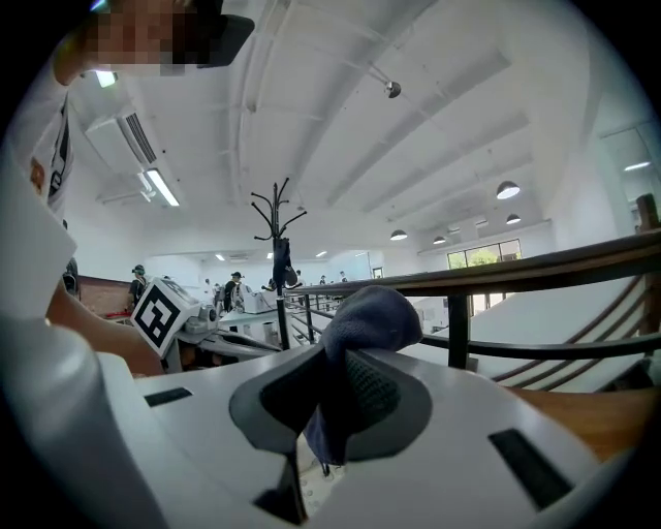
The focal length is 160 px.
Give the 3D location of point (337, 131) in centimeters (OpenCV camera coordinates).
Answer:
(12.8, -297.2, 272.0)

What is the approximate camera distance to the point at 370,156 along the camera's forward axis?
11.498 ft

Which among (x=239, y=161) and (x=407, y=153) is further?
(x=407, y=153)

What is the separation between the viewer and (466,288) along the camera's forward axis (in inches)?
13.52

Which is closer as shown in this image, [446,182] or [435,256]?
[446,182]

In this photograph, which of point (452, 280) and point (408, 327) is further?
point (452, 280)

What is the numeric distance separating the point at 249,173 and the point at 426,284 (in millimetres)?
4354

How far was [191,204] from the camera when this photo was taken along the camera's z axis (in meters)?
3.598

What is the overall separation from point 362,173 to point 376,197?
149.9 centimetres

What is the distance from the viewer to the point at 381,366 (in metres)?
0.074

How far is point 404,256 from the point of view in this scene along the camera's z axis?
640.4 centimetres

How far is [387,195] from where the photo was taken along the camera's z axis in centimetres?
506.1

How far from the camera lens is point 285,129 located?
8.125 ft

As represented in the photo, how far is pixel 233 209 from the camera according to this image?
441.8 centimetres

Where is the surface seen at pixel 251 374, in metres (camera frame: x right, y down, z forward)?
(-0.038, 0.050, 0.061)

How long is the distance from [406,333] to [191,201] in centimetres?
583.2

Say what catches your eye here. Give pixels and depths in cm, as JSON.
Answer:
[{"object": "blue cloth", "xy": [375, 313], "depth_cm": 10.6}]

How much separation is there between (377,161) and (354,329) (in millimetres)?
4662
